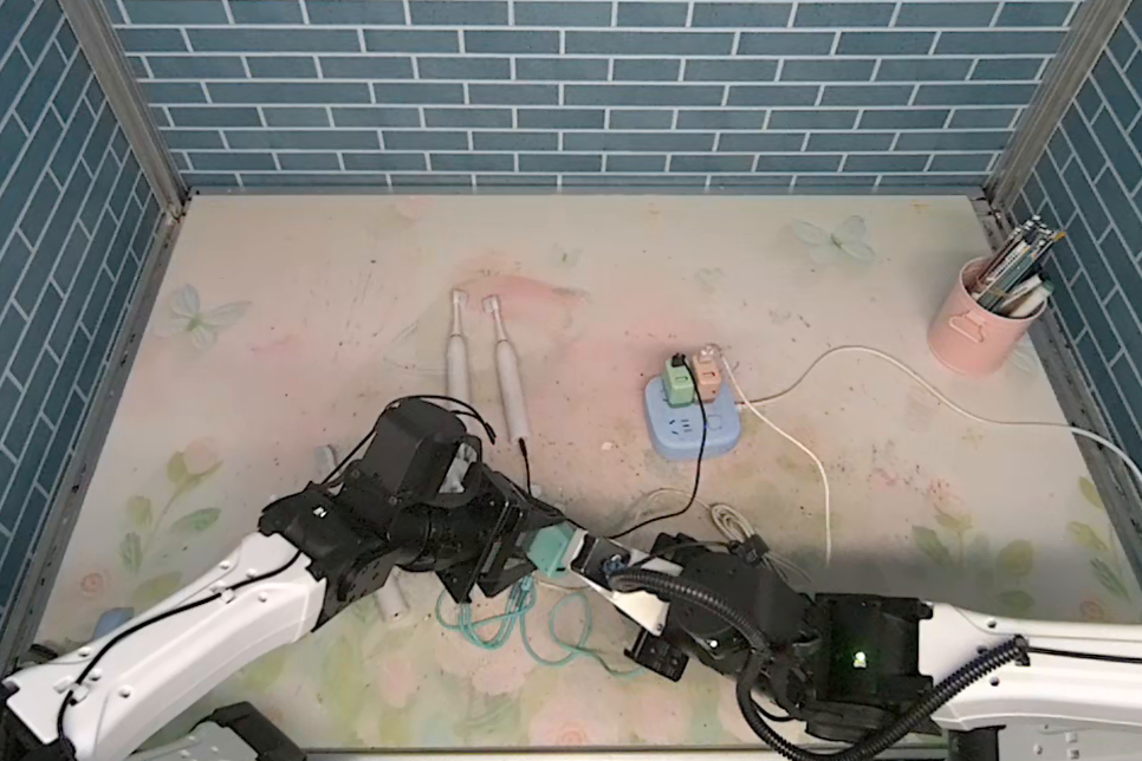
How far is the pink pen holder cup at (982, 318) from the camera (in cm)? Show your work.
Opposite edges: (951, 366), (1013, 269)
Physical span ≈ 13.2 cm
Apparent span = √((1013 − 951)² + (366 − 269)²) = 115 px
Focal length ≈ 870 px
Depth = focal length × physical span ÷ apparent span = 870 × 13.2 ÷ 115 = 99.9 cm
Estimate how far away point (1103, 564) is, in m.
0.90
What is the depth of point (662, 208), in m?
1.23
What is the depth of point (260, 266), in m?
1.16
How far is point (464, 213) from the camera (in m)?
1.23
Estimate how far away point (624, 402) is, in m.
1.02
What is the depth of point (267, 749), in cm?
65.3
